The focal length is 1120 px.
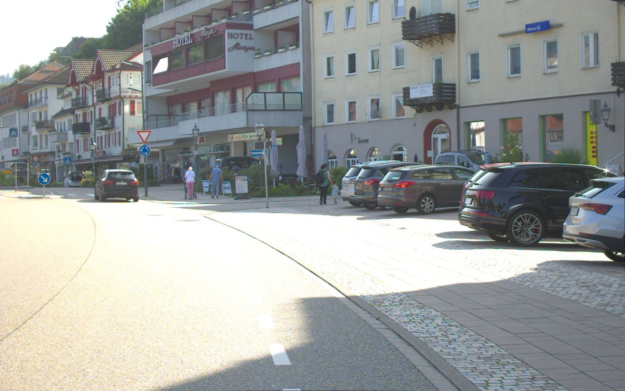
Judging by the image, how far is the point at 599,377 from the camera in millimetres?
8449

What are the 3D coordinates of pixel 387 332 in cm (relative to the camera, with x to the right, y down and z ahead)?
(77, 139, 1112)

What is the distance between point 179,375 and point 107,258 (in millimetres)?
11599

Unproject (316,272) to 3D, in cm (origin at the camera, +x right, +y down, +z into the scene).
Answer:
(10, 129, 1793)

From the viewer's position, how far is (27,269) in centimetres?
1826

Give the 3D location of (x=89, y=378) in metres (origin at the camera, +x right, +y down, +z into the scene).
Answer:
(-1.68, 1.41, 8.50)

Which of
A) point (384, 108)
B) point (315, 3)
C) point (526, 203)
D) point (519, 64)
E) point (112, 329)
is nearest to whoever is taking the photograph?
point (112, 329)

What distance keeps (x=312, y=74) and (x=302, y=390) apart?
65.2 meters

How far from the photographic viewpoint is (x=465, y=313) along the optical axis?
12.3 metres

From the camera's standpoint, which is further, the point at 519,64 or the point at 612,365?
the point at 519,64

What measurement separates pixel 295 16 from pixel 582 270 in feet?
195

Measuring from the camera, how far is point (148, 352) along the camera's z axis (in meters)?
9.68

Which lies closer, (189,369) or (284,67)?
(189,369)

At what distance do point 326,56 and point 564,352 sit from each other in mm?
61814

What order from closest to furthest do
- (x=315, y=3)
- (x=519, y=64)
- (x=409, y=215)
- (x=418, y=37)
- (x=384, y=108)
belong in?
(x=409, y=215) → (x=519, y=64) → (x=418, y=37) → (x=384, y=108) → (x=315, y=3)

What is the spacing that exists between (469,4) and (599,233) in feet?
139

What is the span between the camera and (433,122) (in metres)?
61.0

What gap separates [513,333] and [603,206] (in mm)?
7318

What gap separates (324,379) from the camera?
8.56m

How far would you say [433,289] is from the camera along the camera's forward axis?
14.8m

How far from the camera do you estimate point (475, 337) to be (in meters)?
10.6

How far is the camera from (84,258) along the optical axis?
784 inches

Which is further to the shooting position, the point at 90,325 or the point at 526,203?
the point at 526,203
